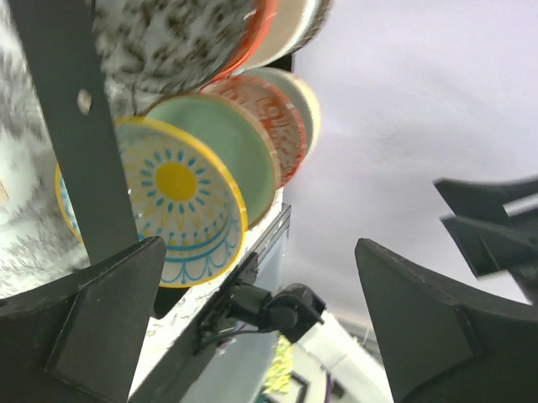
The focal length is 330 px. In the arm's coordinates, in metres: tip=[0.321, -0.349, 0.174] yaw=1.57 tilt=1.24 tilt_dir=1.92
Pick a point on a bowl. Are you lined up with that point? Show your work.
Bowl: pixel (186, 196)
Going straight down, the gripper lands at: (93, 204)
Error right in the picture ≈ 0.056 m
Error up in the picture ≈ -0.022 m (measured parallel to the ground, though from here the point appears above the landing spot)
Picture right, in the arm's axes = (cos(yaw), sin(yaw)) = (cos(1.57), sin(1.57)) = (0.001, 1.000)
Picture up, in the arm's axes = (-sin(yaw), cos(yaw)) = (-1.000, 0.001)
Move = error right × picture right + error up × picture up = 0.056 × (0.001, 1.000) + (-0.022) × (-1.000, 0.001) = (0.022, 0.056) m
Goal = tip + move = (0.321, -0.349) + (0.022, 0.056) = (0.343, -0.293) m
Distance to move = √(0.022² + 0.056²) = 0.060 m
Lined up (within 0.02 m)? 0.060 ≥ 0.02, so no
